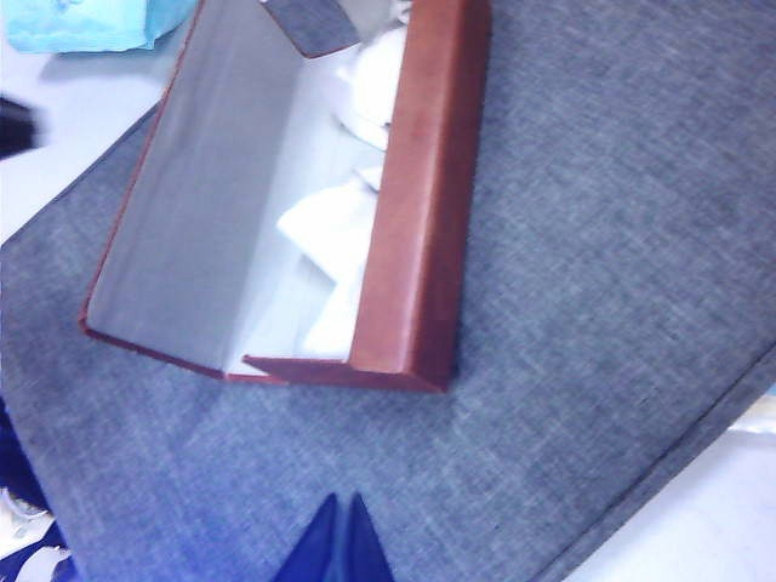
The gap from the gripper tips to the blue wipes pack is around 370mm.
